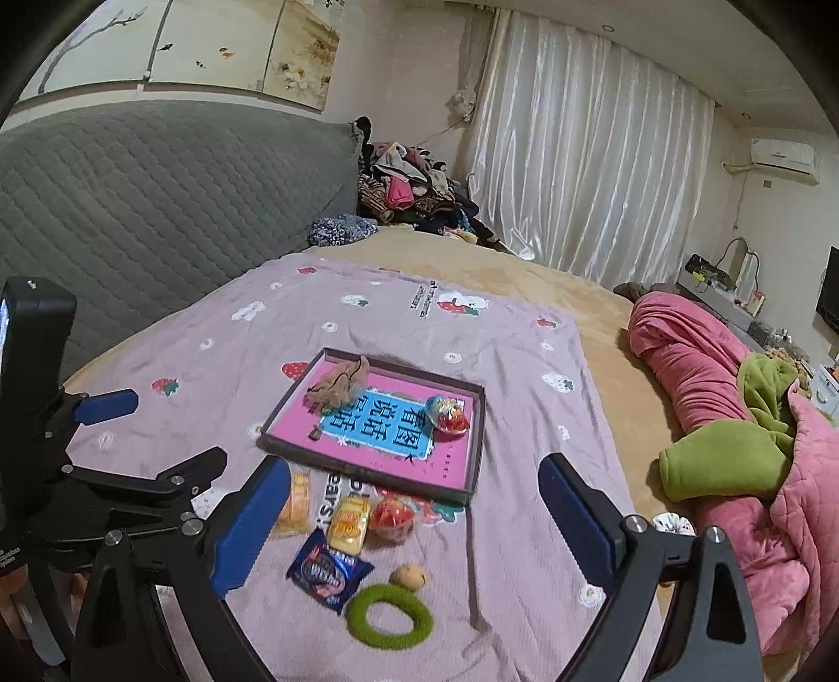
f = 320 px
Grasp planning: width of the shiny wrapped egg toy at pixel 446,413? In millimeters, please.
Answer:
I'd say 58 millimeters.
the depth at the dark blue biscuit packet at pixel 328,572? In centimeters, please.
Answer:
It's 25.6 centimeters away.
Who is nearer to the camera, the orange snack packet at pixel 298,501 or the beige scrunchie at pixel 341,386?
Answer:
The orange snack packet is closest.
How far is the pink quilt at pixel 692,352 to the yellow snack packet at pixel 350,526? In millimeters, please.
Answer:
874 millimeters
